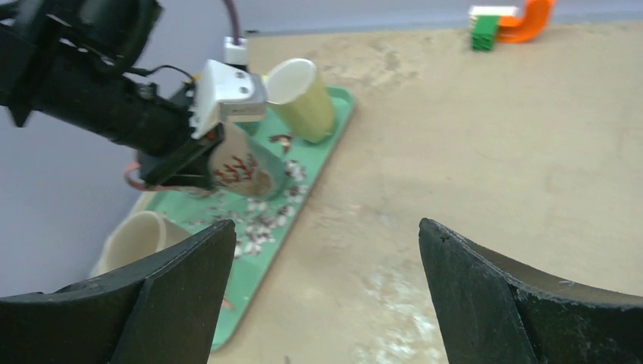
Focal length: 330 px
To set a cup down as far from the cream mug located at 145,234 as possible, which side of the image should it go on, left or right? right
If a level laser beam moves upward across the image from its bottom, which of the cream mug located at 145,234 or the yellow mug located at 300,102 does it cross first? the cream mug
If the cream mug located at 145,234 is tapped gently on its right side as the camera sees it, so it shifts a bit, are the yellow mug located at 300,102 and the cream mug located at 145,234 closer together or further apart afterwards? further apart
